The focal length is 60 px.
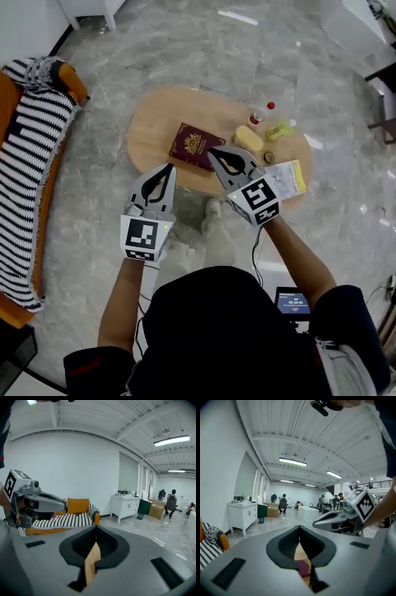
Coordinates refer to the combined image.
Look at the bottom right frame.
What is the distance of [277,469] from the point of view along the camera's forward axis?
3413 mm

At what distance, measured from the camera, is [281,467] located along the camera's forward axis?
2.98 m

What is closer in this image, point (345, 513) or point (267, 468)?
point (345, 513)

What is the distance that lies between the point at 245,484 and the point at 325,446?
10.674 feet

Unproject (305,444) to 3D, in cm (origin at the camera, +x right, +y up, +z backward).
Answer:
(22.3, 160.8, -137.3)

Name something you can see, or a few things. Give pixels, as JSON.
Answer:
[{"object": "book", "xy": [303, 568]}, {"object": "white cabinet", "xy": [242, 515]}]

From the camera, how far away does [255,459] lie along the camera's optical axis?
6.189ft

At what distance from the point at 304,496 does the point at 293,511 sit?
155.4 centimetres

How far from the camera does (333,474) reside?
2785 millimetres

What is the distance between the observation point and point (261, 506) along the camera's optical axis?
2.23 metres

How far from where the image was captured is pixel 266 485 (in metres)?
4.18

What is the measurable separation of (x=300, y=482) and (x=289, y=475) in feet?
3.75

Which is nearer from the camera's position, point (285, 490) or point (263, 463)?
point (263, 463)

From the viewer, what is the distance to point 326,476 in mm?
3787

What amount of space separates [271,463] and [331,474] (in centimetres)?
340.0

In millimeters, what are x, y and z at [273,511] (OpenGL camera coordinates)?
(-1214, -701, -2730)

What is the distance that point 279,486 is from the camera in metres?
4.70

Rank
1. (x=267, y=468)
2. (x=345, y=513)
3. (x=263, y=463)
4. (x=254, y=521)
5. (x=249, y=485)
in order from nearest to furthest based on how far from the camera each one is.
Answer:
(x=345, y=513) < (x=254, y=521) < (x=249, y=485) < (x=263, y=463) < (x=267, y=468)
